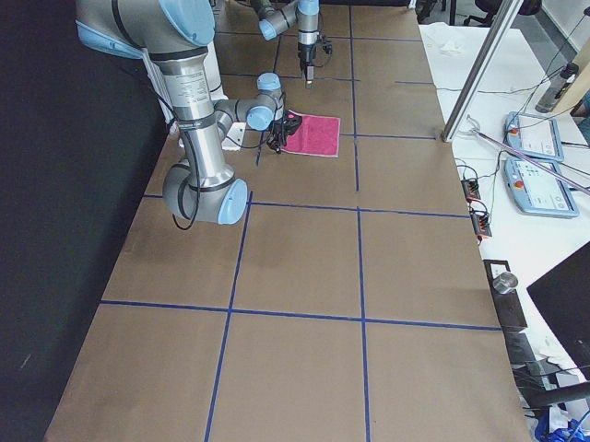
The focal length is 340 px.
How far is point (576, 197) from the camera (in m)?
1.388
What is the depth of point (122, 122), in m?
1.235
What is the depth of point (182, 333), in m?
0.983
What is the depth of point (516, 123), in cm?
162.7
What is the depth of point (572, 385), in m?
0.975
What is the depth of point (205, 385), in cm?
91.0
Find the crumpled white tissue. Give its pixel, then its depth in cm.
(453, 49), 203.2 cm
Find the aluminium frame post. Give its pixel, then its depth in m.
(477, 79), 1.191 m
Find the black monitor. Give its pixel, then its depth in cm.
(563, 292), 87.8 cm
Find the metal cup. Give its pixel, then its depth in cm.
(504, 283), 108.5 cm
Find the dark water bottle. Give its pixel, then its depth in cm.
(569, 72), 156.6 cm
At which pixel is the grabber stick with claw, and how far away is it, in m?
(477, 132), 1.627 m
